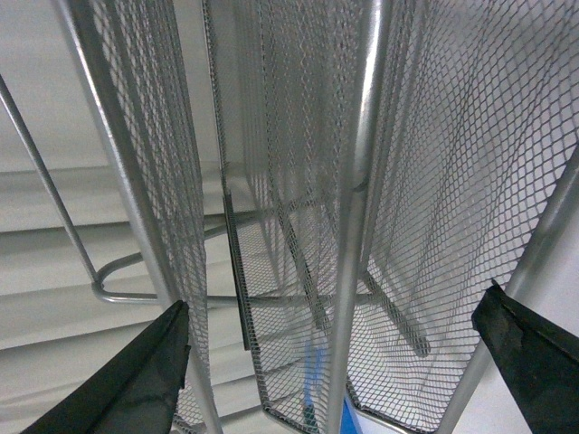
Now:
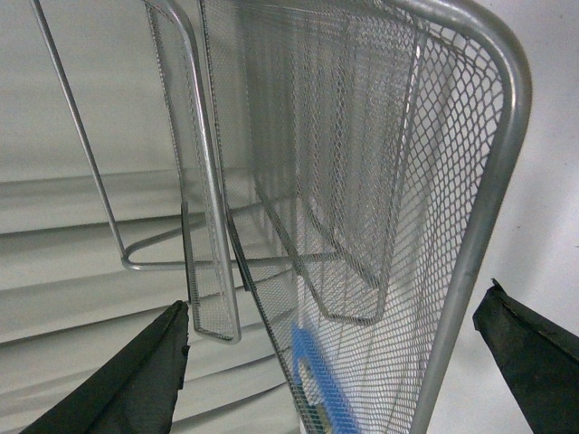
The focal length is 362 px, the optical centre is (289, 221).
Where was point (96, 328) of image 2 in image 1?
[83, 340]
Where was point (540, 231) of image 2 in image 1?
out of view
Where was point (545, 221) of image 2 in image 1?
out of view
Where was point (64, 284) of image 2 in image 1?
[43, 293]
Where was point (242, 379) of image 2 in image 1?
[250, 393]
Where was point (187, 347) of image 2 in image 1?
on the gripper
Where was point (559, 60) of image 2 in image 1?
out of view
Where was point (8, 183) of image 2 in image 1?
out of view
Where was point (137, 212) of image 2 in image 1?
[125, 214]
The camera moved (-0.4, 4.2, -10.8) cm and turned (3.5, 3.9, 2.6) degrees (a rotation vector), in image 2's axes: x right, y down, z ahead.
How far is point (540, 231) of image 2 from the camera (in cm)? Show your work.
Match in image 1: out of view, so can't triangulate
Depth by eye ≈ 19.2 cm
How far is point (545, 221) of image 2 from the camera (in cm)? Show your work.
Match in image 1: out of view, so can't triangulate
Depth by eye ≈ 18.8 cm
